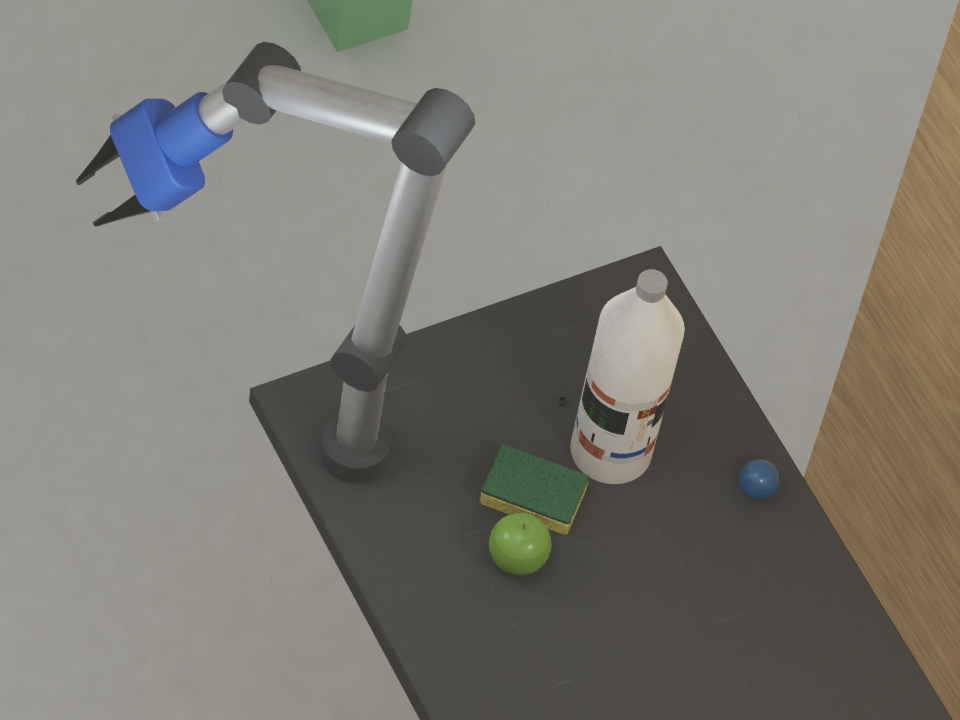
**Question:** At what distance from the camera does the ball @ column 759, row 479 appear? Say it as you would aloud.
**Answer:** four hundred eleven centimetres

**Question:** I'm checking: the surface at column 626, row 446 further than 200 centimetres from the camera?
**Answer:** yep

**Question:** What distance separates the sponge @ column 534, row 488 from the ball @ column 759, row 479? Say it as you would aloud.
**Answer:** twenty-four centimetres

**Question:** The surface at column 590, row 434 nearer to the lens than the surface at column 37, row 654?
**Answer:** yep

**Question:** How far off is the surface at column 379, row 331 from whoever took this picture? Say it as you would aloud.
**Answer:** three hundred eighty-nine centimetres

